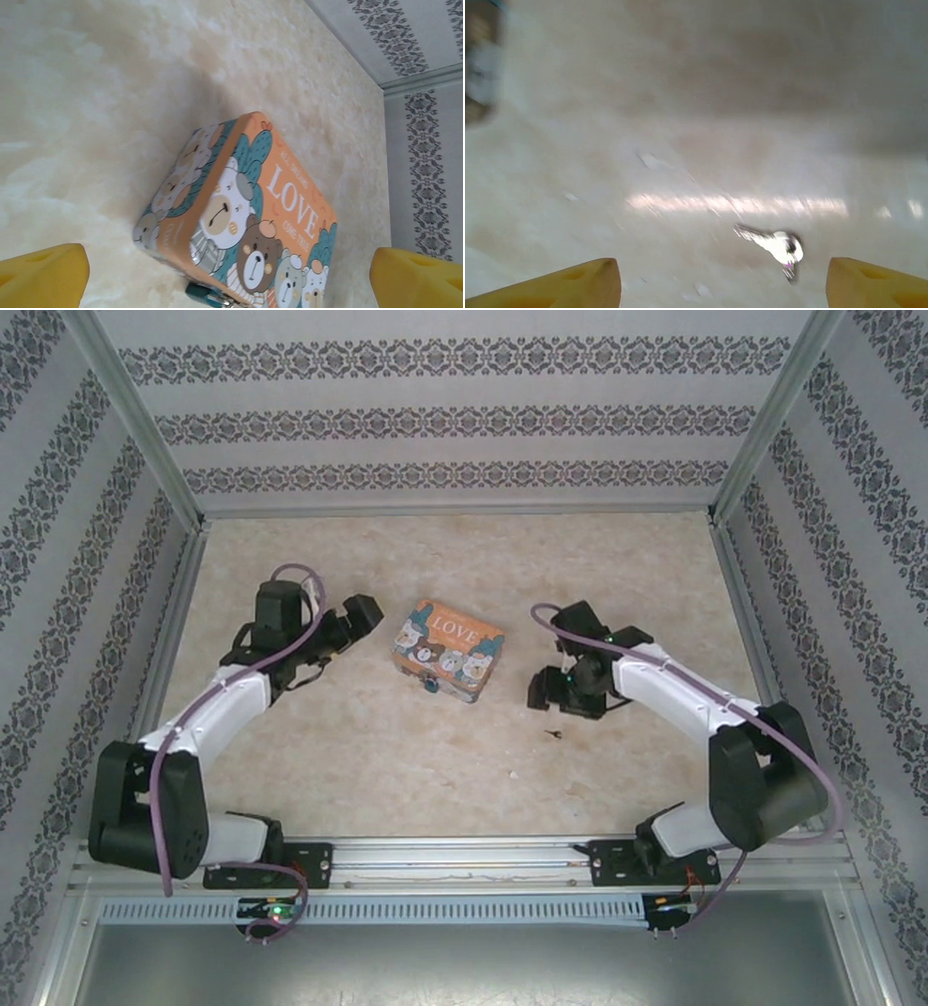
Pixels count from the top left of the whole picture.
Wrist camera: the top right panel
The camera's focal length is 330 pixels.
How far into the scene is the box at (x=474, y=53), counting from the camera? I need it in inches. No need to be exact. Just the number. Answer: 6
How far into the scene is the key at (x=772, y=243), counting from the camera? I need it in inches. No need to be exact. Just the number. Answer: 6
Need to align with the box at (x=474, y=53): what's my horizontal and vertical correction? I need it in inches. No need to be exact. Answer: 4 to the left and 2 up
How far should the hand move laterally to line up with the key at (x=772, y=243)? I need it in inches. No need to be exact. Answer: 1 to the right
